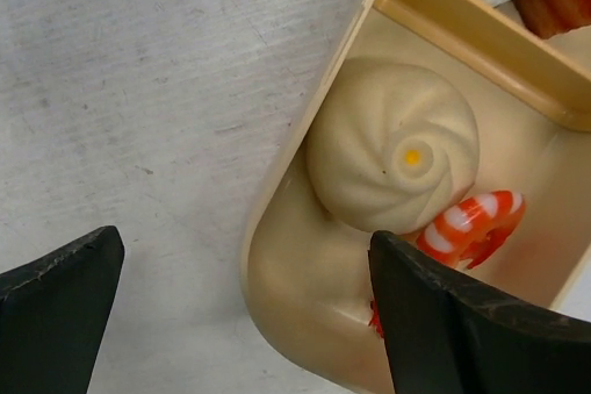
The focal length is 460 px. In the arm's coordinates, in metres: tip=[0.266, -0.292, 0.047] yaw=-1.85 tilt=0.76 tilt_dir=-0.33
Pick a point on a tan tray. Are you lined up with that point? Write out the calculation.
Tan tray: pixel (561, 92)
Going straight down, the gripper lands at: (243, 240)
Offset right in the image ≈ 0.113 m
Offset up in the image ≈ 0.050 m
Image right, in the arm's axes = (cos(yaw), sin(yaw)) = (cos(-1.85), sin(-1.85)) = (-0.276, -0.961)
Image up, in the arm's axes = (-sin(yaw), cos(yaw)) = (0.961, -0.276)
Move = offset right × image right + offset up × image up = 0.113 × (-0.276, -0.961) + 0.050 × (0.961, -0.276) = (0.017, -0.122) m
Goal = tip + move = (0.266, -0.292) + (0.017, -0.122) = (0.283, -0.414) m
Distance to move = √(0.017² + (-0.122)²) = 0.123 m
Lined up (within 0.02 m)? 0.123 ≥ 0.02, so no
